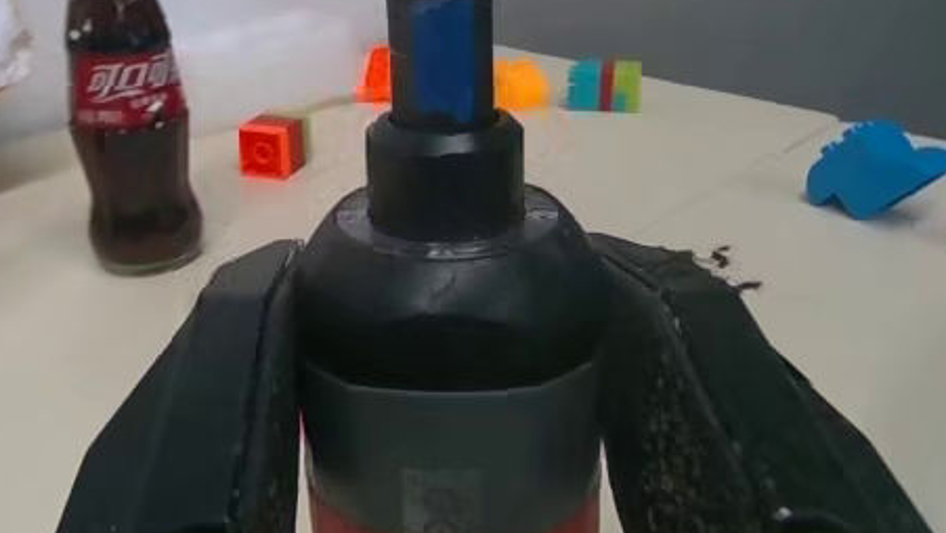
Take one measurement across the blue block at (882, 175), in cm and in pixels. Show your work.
Actual span ≈ 4.4 cm
Opposite edges: (854, 128), (898, 202)
Apparent span = √((898 - 854)² + (202 - 128)²) = 86 px
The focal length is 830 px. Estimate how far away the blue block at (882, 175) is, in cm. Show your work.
Distance from the camera = focal length · actual span / apparent span = 830 · 4.4 / 86 = 42.5 cm
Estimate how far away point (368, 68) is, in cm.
69.9
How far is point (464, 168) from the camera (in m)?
0.079
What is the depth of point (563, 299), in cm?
8.0
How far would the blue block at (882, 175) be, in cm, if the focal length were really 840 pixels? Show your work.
Distance from the camera = focal length · actual span / apparent span = 840 · 4.4 / 86 = 43.0 cm
